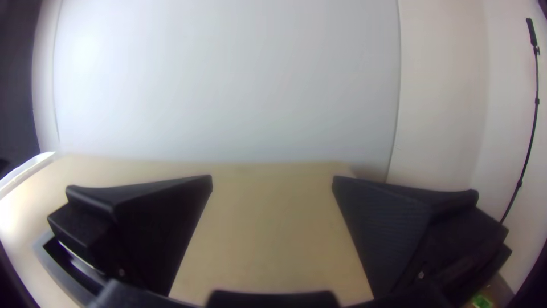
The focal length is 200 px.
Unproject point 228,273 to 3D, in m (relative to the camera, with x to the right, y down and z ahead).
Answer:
(-0.065, 0.201, 0.217)

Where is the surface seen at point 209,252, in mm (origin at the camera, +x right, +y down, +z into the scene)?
(-102, 191, 253)

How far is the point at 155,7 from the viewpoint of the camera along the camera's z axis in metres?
0.532

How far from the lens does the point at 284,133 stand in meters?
0.692

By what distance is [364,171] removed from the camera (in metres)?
0.756

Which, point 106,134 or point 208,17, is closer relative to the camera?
point 208,17

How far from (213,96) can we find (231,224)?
0.449 m

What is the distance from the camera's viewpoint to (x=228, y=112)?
661 mm

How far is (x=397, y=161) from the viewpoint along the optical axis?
0.748 meters

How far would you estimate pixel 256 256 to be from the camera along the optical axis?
0.829ft

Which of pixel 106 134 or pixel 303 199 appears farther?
pixel 106 134

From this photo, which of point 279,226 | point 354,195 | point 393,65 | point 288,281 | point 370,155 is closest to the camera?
point 354,195

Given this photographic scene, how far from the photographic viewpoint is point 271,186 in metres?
0.464

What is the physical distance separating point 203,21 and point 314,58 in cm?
40.7

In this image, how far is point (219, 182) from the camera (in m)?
0.477

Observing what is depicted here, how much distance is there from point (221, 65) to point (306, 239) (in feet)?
1.855

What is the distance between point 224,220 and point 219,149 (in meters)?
0.389

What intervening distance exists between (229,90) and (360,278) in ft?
2.048

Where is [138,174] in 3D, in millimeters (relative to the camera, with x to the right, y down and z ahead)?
(-404, 131, 470)

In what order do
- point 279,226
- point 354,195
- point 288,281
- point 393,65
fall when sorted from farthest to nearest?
point 393,65 → point 279,226 → point 288,281 → point 354,195

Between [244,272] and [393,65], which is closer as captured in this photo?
[244,272]

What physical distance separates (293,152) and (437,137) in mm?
661

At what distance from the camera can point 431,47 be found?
55.8 centimetres
